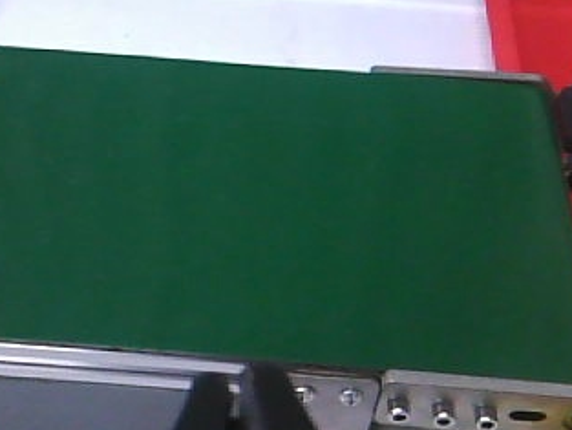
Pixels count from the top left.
Query: What's the distance to pixel (265, 313) from the camera position?
Result: Roughly 31 cm.
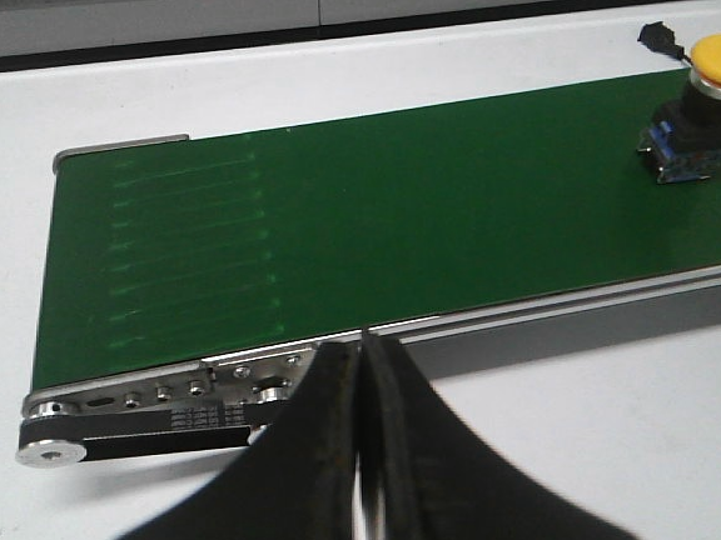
Query: What's the distance to pixel (522, 160) from the camera position?
Result: Roughly 36 cm.
